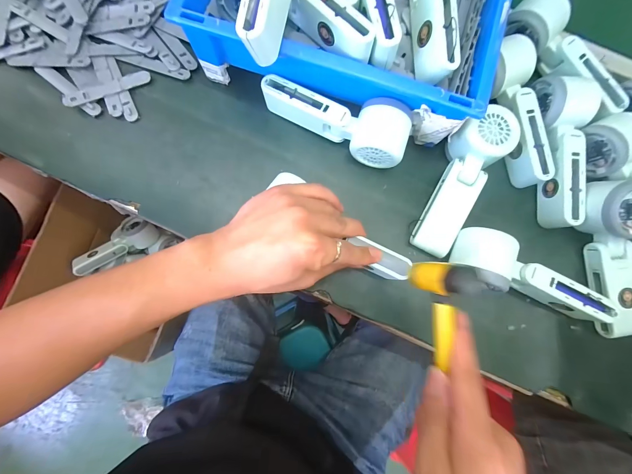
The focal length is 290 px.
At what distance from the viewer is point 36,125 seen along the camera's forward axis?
1.084 feet

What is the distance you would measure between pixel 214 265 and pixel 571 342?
1.293 feet

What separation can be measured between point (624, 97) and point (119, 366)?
131.6 cm

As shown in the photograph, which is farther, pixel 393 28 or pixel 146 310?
pixel 393 28

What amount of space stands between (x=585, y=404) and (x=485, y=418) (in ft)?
0.727

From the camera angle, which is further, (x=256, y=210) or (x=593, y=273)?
(x=593, y=273)

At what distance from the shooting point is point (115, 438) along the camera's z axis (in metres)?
0.928

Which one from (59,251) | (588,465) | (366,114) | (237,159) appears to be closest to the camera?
(366,114)

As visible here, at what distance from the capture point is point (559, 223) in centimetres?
31.5

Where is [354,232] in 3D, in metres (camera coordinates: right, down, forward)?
(0.037, -0.005, 0.278)

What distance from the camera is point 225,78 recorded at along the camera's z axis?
1.120 feet

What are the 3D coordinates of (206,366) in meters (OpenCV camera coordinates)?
(-0.172, 0.203, 0.455)

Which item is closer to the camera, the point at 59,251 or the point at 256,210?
the point at 256,210

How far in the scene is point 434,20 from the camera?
26.9cm

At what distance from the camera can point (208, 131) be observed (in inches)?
13.61

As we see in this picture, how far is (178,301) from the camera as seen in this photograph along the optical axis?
0.234 metres

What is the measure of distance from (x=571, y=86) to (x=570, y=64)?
0.025 meters

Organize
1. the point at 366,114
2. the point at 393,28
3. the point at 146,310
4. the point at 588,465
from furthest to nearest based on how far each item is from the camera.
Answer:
the point at 588,465
the point at 366,114
the point at 393,28
the point at 146,310

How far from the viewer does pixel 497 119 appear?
0.992 ft

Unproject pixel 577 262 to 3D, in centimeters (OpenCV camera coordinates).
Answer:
(29.8, 2.9, 33.0)

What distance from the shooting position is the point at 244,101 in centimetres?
35.0

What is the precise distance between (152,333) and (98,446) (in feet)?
2.553

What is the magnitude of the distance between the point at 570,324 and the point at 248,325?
44.4 centimetres
